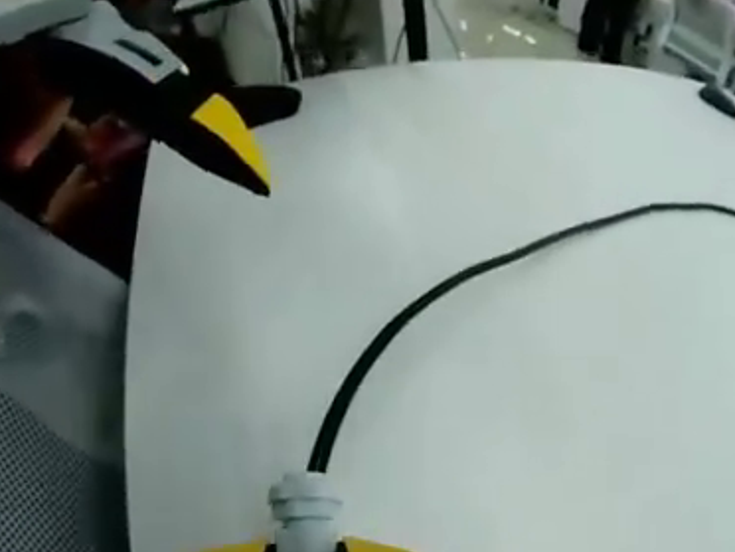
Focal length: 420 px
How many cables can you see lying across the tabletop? There is one cable on the tabletop.
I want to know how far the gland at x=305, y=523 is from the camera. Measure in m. 0.103
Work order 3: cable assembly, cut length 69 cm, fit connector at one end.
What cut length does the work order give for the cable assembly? 69 cm
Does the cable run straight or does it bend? It bends in a smooth curve.
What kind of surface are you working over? I'm working over a smooth, plain white tabletop.
